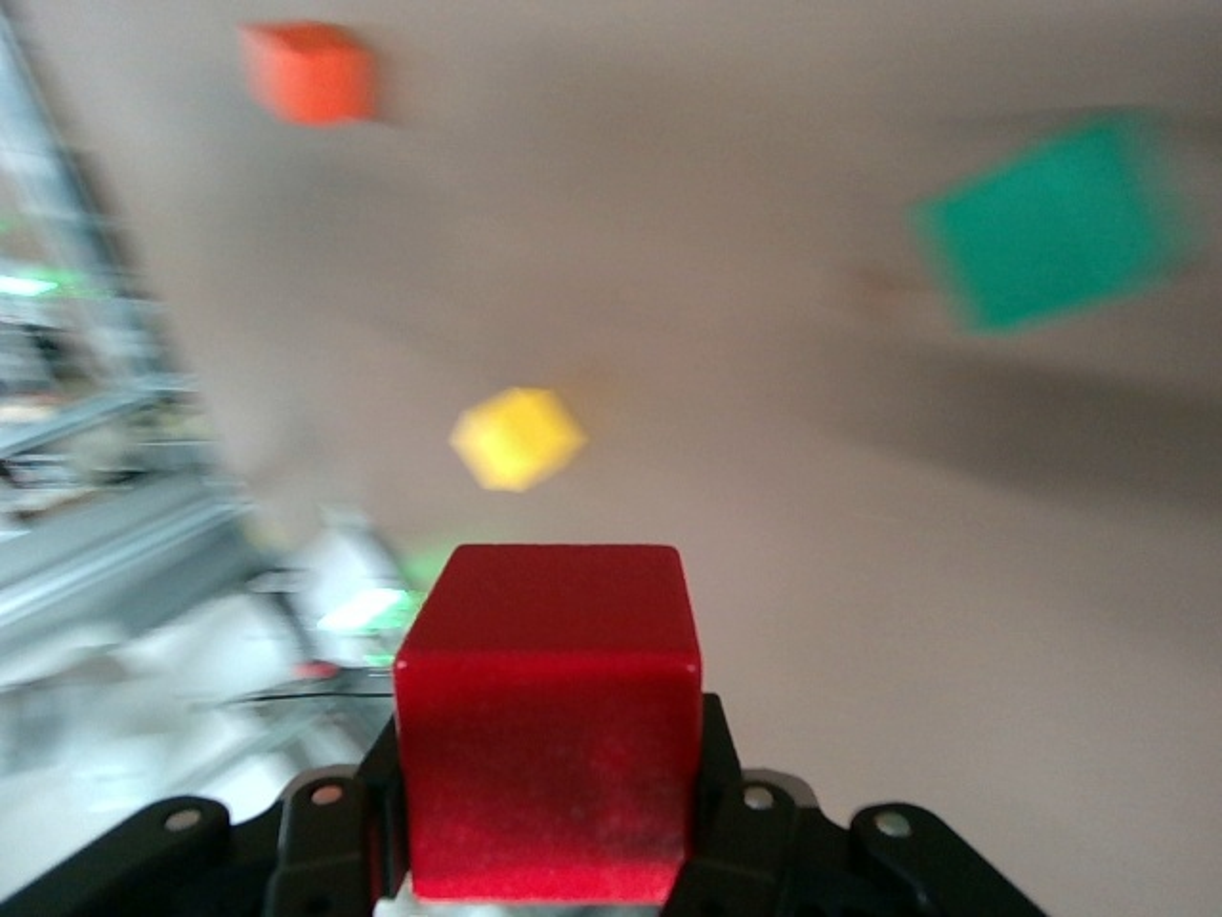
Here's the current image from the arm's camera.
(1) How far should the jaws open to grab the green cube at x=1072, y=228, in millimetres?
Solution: 49 mm
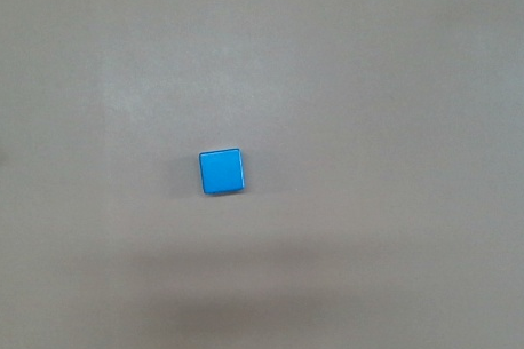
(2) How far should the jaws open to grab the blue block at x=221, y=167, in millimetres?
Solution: 48 mm
